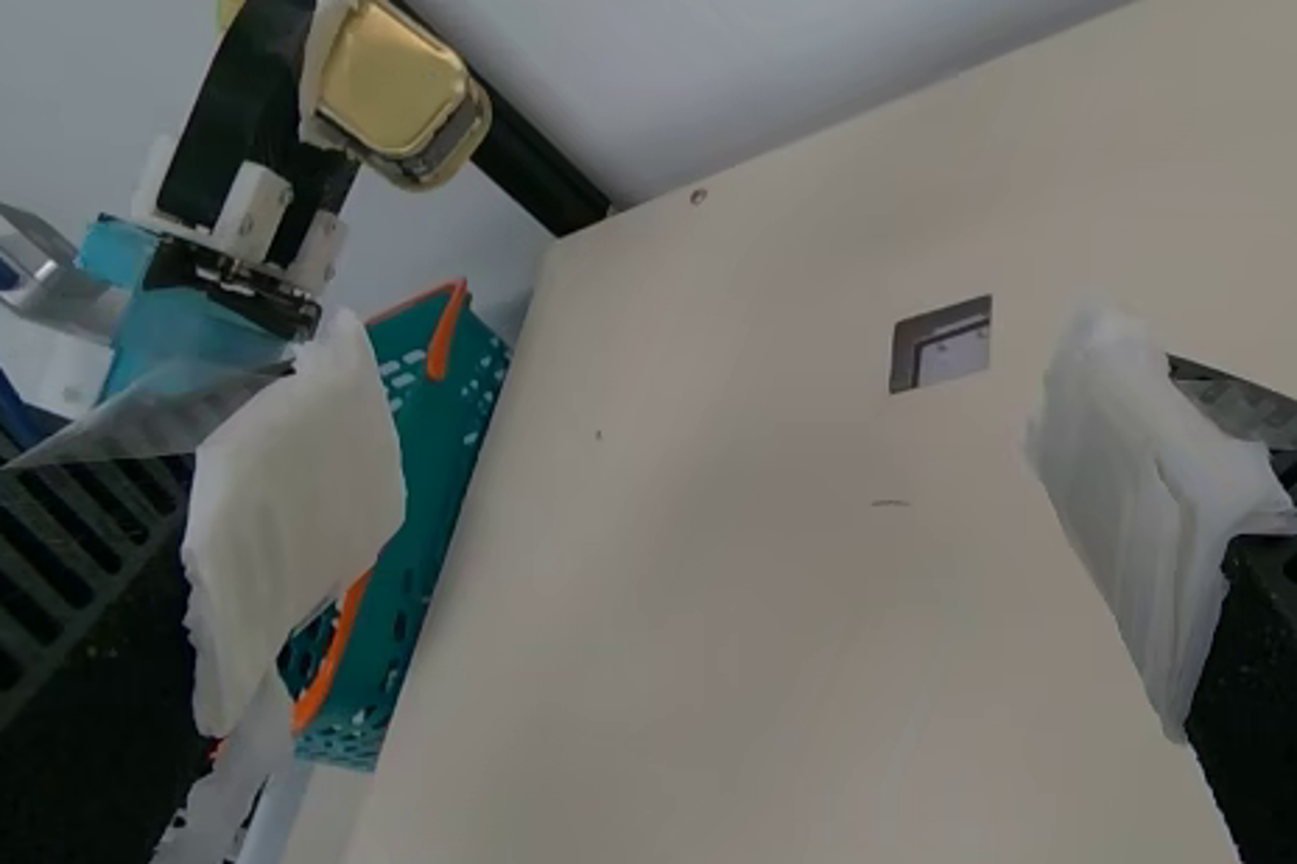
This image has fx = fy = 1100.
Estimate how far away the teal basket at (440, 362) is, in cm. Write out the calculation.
Physical span ~ 36.9 cm
Opposite edges: (326, 761), (455, 283)
Apparent span = sqrt((455 - 326)**2 + (761 - 283)**2) = 495 px
Distance from the camera = focal length * physical span / apparent span = 1100 * 36.9 / 495 = 82.0 cm
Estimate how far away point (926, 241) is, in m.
0.66
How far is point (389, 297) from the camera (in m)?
1.10
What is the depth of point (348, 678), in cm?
71.9
